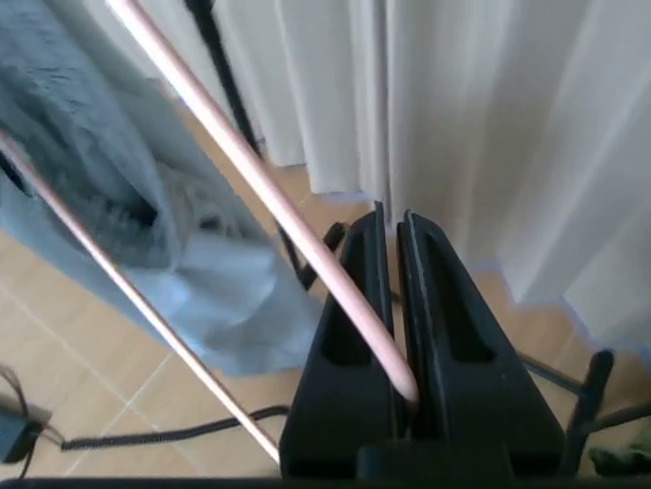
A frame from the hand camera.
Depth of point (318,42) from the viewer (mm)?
737 millimeters
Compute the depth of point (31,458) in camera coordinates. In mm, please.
1077 millimeters
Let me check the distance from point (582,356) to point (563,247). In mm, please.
286 millimeters
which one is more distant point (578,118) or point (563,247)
point (563,247)
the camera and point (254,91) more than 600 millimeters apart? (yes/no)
yes
